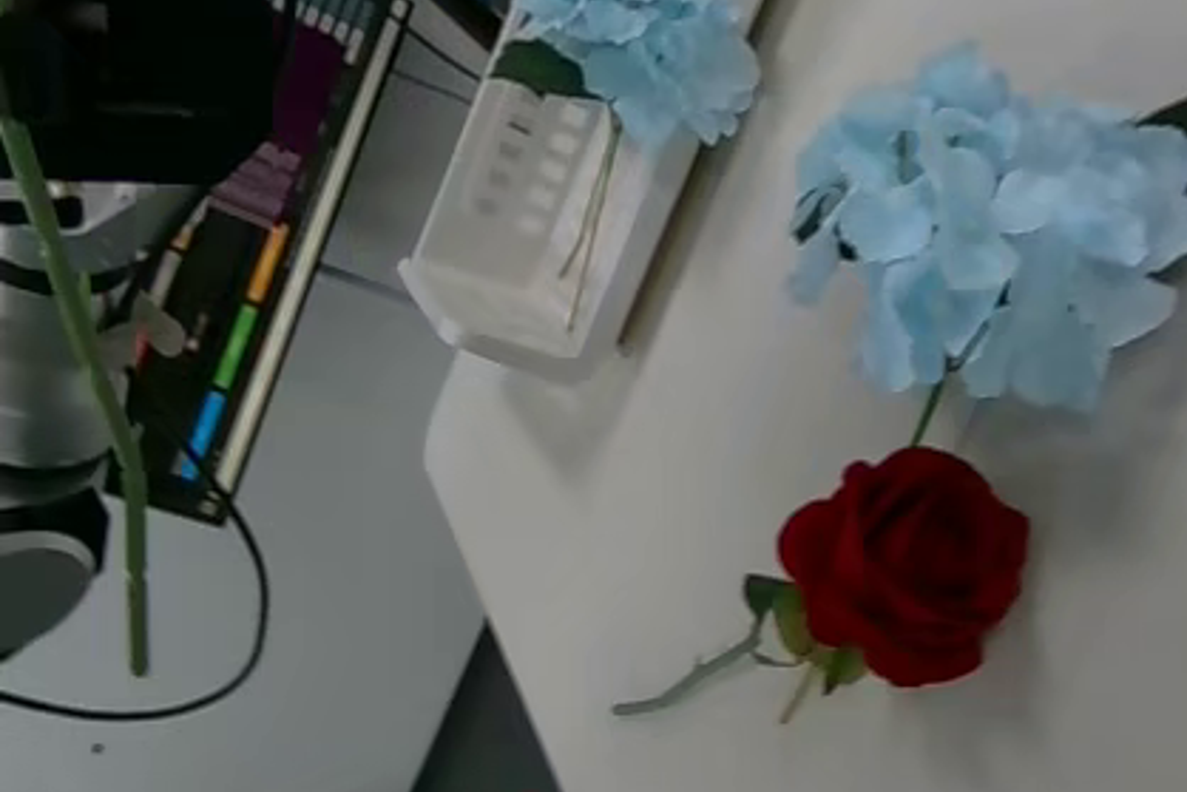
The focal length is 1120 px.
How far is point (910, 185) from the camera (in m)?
0.38
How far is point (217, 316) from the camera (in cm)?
207.2
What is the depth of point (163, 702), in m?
2.73
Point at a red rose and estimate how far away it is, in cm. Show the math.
Location: (921, 566)
Opposite edges: (811, 504), (1004, 618)
Size in pixels = sqrt((1004 - 811)^2 + (618 - 504)^2) = 224 px
Physical size: about 7.9 cm
Depth = focal length * physical size / size in pixels = 1120 * 7.9 / 224 = 39.5 cm
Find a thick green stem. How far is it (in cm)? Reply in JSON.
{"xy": [745, 648], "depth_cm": 53.3}
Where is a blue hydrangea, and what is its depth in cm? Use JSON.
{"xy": [651, 24], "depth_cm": 66.5}
